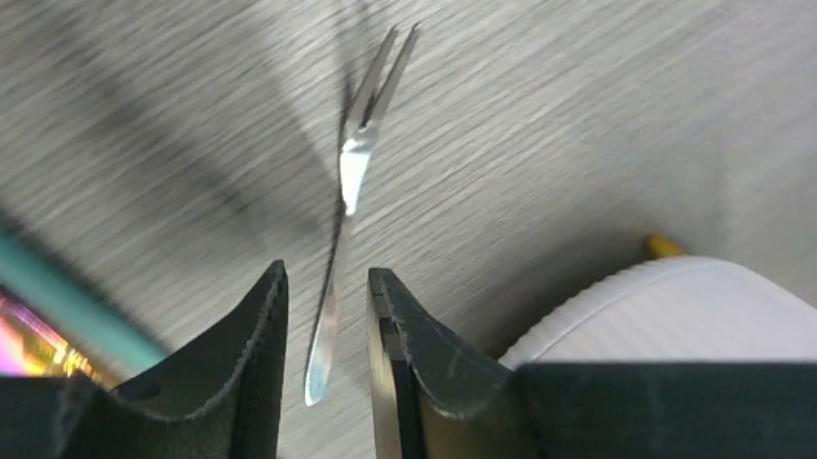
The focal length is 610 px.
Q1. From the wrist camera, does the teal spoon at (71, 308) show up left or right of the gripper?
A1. left

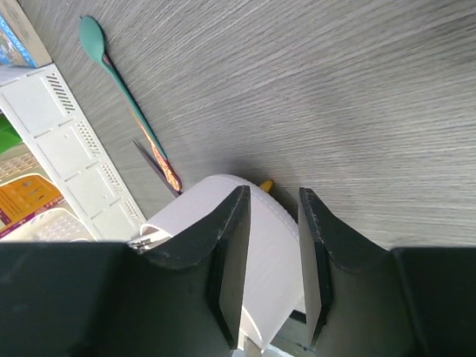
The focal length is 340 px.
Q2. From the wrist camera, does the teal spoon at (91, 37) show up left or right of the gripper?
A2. left

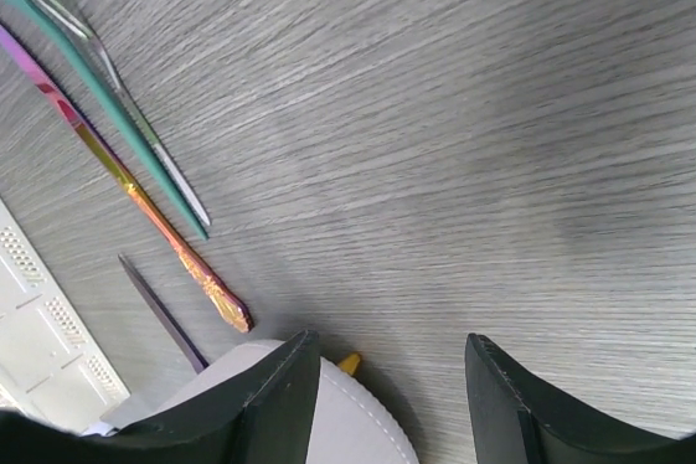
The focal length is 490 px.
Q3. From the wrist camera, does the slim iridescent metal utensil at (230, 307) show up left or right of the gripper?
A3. left

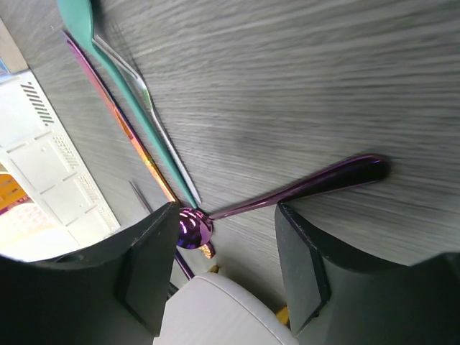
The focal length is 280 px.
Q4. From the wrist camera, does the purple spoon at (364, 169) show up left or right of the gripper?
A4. right

